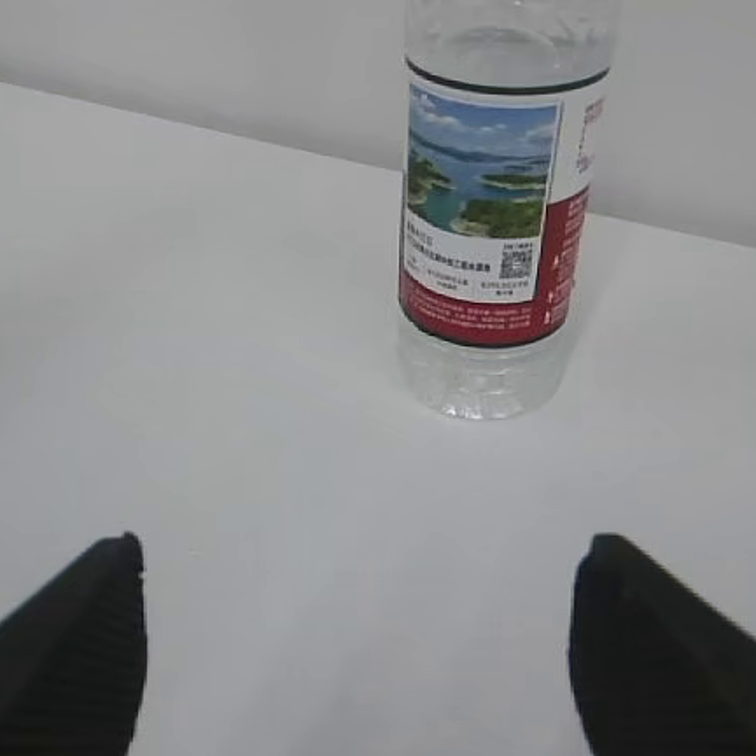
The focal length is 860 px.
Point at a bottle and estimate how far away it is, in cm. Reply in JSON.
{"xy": [506, 70], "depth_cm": 24.3}
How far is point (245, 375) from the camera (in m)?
0.342
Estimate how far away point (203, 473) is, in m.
0.298
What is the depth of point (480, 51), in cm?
24.3
